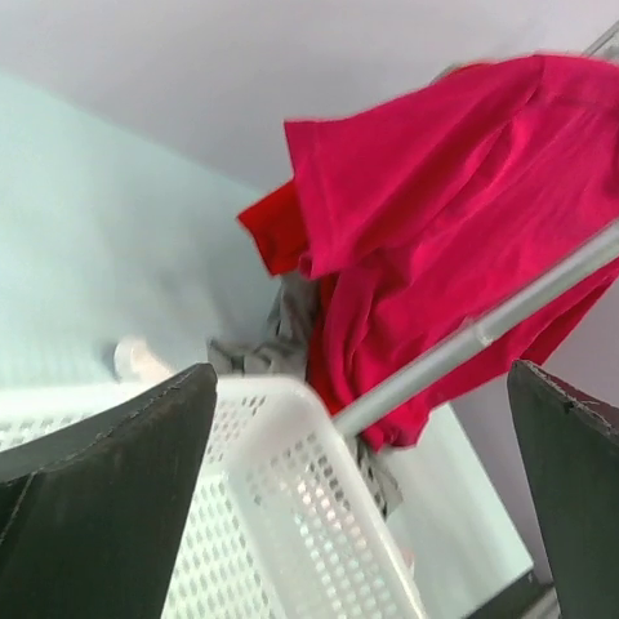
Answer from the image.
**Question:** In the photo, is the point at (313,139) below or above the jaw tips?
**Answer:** above

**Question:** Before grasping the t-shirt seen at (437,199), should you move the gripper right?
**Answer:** yes

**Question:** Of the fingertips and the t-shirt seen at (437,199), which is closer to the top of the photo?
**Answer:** the t-shirt seen at (437,199)

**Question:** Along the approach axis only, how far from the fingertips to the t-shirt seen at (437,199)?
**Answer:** 23.8 centimeters

